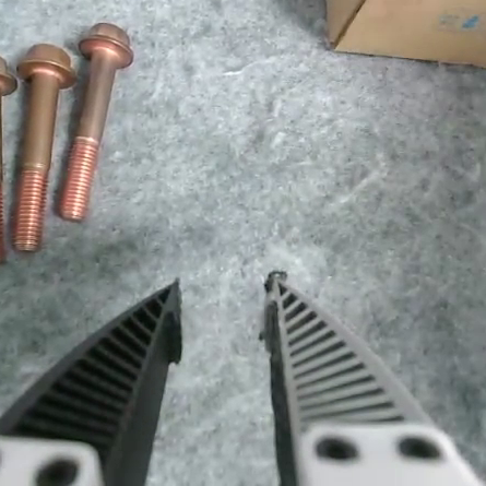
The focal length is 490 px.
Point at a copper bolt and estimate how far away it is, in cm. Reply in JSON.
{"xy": [106, 43], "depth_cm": 18.2}
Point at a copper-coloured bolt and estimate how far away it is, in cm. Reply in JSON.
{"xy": [45, 66], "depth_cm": 17.5}
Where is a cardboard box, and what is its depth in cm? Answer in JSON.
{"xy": [479, 13], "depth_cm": 19.2}
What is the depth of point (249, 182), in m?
0.187
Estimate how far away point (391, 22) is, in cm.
19.4
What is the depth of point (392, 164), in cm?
19.9
